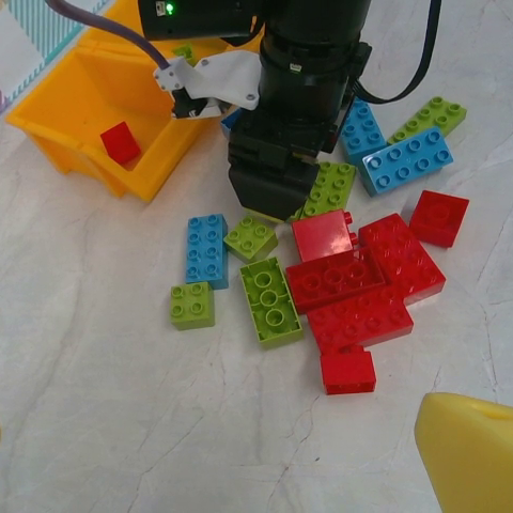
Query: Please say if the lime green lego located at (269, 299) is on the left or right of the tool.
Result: right
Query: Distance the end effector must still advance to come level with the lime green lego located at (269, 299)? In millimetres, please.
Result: approximately 206 mm
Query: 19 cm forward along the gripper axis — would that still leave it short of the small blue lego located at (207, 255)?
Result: yes
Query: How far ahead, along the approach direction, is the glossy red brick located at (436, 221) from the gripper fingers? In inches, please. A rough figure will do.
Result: approximately 8 in
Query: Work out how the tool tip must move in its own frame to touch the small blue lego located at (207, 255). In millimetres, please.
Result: right by 4 mm; down by 78 mm; forward by 243 mm
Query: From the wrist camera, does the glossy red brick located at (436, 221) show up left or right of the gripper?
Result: right
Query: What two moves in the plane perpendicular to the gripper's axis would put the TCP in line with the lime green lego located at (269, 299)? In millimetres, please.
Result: right by 50 mm; down by 97 mm
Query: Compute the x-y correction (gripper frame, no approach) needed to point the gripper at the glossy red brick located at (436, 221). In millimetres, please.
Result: right by 168 mm; down by 36 mm
